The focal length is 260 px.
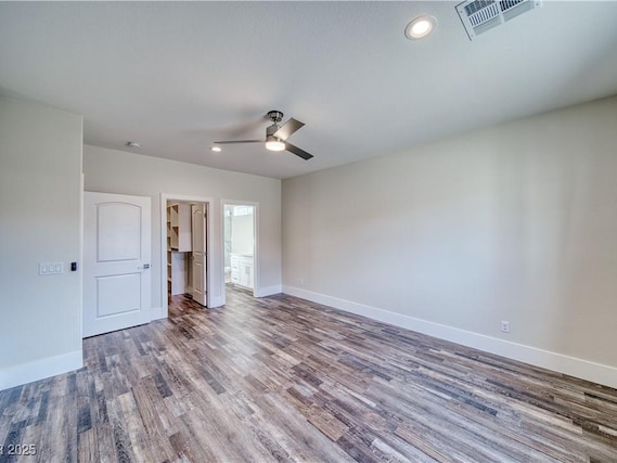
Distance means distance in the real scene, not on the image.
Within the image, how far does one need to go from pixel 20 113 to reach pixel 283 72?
268 cm

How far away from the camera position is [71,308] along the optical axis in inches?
114

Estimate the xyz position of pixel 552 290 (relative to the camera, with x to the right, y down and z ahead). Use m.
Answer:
(2.60, 0.62, 2.59)

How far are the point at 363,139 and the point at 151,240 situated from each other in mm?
3758

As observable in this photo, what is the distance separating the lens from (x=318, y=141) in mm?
3609

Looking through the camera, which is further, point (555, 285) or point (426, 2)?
point (555, 285)

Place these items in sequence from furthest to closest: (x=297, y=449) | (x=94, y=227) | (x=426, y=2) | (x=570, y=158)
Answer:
1. (x=94, y=227)
2. (x=570, y=158)
3. (x=297, y=449)
4. (x=426, y=2)

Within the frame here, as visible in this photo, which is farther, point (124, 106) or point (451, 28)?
point (124, 106)

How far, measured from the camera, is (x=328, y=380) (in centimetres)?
258

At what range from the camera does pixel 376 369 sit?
2.76 meters

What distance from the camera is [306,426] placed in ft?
6.45

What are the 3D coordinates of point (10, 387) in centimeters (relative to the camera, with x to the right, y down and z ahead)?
(-281, 148, 260)

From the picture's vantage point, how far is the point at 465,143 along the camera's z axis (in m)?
3.21

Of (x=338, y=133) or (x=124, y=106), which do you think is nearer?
(x=124, y=106)

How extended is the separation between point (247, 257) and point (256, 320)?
103 inches

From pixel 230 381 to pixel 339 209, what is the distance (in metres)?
3.28

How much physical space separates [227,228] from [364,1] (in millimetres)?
8071

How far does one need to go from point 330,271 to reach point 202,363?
109 inches

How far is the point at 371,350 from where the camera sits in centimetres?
318

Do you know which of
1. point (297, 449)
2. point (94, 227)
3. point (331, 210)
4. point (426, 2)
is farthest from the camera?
point (331, 210)

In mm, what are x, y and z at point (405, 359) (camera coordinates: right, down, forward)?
(1140, 1499, 2951)

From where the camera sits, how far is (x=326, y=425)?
197 cm

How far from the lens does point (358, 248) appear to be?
4557 mm
